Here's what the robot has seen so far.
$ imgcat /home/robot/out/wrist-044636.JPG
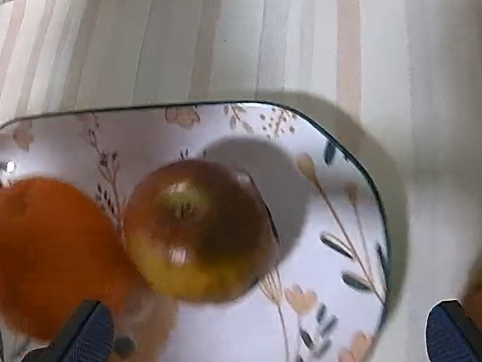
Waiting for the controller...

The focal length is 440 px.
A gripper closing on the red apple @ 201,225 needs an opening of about 2.3 inches.
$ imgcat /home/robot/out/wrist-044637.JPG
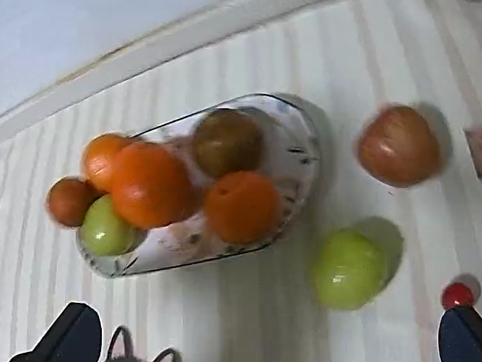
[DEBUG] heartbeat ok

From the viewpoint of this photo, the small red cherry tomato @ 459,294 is 11.4 inches away.
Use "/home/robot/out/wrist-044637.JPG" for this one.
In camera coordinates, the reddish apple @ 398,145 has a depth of 12.2 inches.
